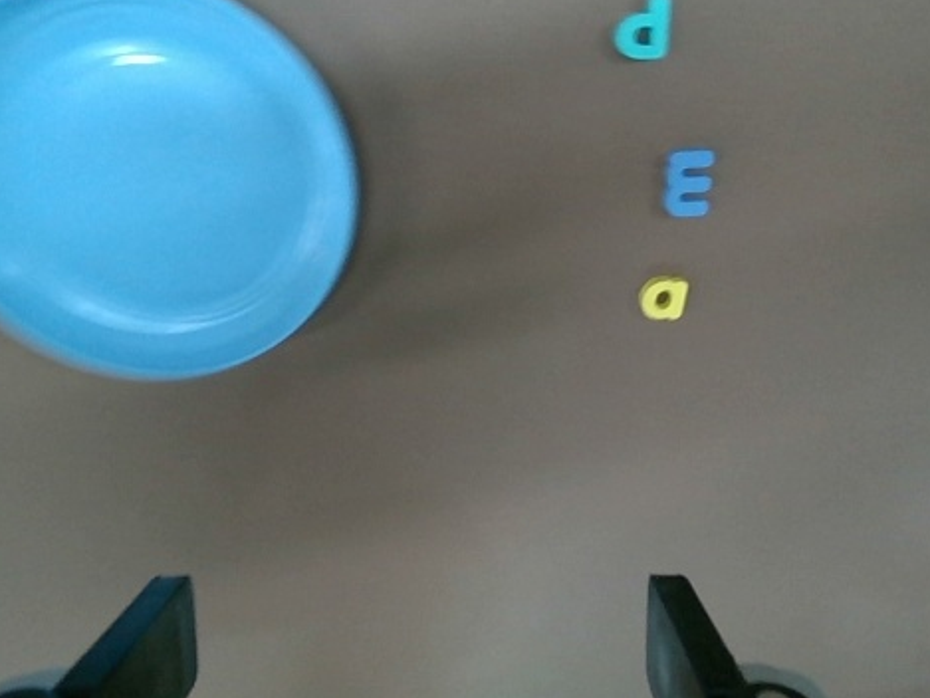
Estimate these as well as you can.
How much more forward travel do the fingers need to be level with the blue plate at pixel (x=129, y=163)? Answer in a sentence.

The gripper's remaining advance to be level with the blue plate at pixel (x=129, y=163) is 21.9 cm.

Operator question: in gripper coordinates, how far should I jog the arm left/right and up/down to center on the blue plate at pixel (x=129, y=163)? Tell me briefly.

Go 15.7 cm to the left and 11.1 cm up.

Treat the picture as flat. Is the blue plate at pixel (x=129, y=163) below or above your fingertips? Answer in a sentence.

The blue plate at pixel (x=129, y=163) appears above the fingertips in the picture.

